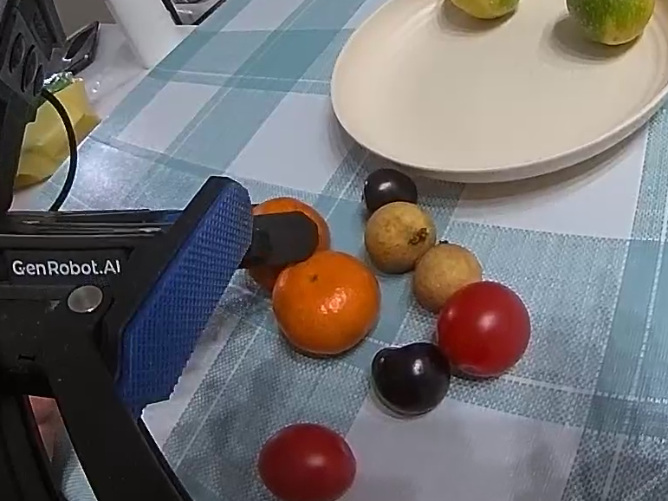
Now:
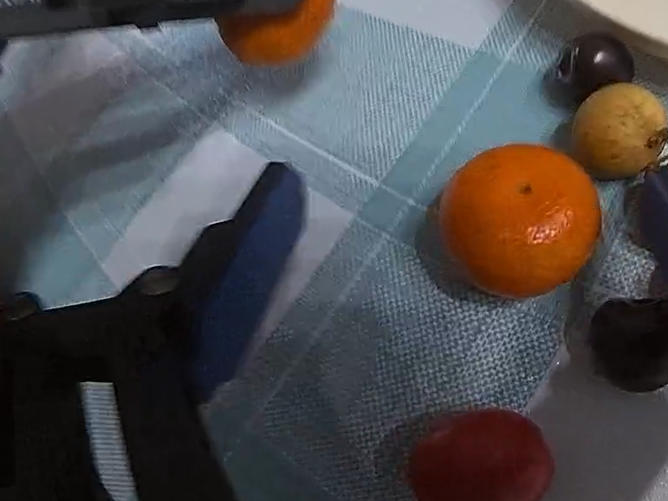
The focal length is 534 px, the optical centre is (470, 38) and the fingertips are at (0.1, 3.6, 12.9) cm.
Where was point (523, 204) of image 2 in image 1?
[312, 288]
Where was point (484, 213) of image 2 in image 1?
[291, 297]
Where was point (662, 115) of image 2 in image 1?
[423, 220]
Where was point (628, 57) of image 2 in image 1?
[410, 182]
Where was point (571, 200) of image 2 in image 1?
[349, 283]
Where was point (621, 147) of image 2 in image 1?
[388, 246]
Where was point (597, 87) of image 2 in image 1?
[377, 208]
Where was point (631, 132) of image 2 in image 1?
[393, 235]
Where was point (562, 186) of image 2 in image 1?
[341, 275]
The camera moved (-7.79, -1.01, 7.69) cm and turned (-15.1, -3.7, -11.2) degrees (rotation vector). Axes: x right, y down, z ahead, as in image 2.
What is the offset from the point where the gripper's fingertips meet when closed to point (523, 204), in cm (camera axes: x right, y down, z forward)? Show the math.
Same point in image 1: (312, 288)
Lens distortion: too large to triangulate
Estimated depth ≈ 13.8 cm
Right of the camera = (x - centre x) · depth / focal length = (523 - 470) · 13.8 / 534 = 1.4 cm
Down from the camera = (y - centre y) · depth / focal length = (204 - 38) · 13.8 / 534 = 4.3 cm
From the fingertips = (right, down, depth) - fingertips = (1.4, 4.3, 13.8) - (0.1, 3.6, 12.9) = (1.3, 0.7, 0.9) cm
Would the fingertips close on that exact spot? maybe
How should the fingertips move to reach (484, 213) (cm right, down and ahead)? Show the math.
Same point in image 1: (291, 297)
Lens distortion: too large to triangulate
Estimated depth ≈ 13.9 cm
Right of the camera = (x - centre x) · depth / focal length = (484 - 470) · 13.9 / 534 = 0.4 cm
Down from the camera = (y - centre y) · depth / focal length = (213 - 38) · 13.9 / 534 = 4.6 cm
From the fingertips = (right, down, depth) - fingertips = (0.4, 4.6, 13.9) - (0.1, 3.6, 12.9) = (0.3, 1.0, 1.0) cm
Would the fingertips close on that exact spot? maybe
